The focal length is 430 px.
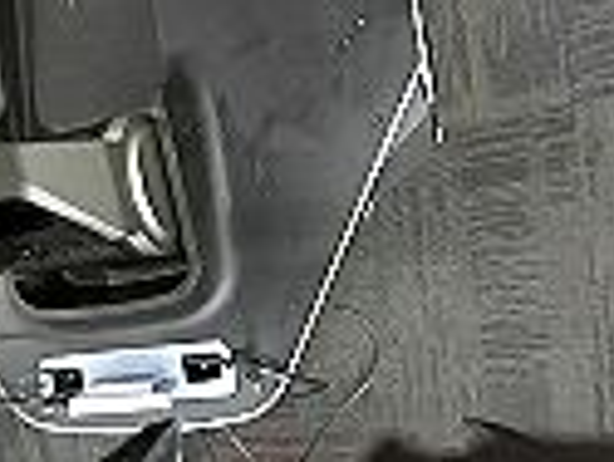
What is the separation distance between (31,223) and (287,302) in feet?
0.75

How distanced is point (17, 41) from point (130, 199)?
0.902 ft

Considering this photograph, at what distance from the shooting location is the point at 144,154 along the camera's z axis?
360 mm

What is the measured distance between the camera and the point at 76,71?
44.2 cm

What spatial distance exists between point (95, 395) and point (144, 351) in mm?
62

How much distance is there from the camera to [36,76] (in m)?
0.45

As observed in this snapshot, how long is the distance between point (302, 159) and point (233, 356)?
19.9 cm

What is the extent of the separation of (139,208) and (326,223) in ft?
0.54

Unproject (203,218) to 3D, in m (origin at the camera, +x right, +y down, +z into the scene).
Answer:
(-0.098, -0.012, 0.400)

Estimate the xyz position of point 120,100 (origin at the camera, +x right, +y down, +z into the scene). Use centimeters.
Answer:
(-19.7, -13.8, 43.3)

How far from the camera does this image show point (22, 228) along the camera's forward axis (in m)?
0.31

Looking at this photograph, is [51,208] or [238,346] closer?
[51,208]

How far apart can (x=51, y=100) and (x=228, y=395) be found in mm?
372

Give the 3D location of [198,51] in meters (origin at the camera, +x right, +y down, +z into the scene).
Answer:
(-0.102, -0.169, 0.396)

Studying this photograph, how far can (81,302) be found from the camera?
1.382ft

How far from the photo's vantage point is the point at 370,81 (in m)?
0.38

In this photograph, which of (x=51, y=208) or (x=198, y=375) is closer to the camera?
(x=51, y=208)

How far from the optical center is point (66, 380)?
17.02 inches

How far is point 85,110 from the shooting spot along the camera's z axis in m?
0.44

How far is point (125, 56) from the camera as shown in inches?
17.09
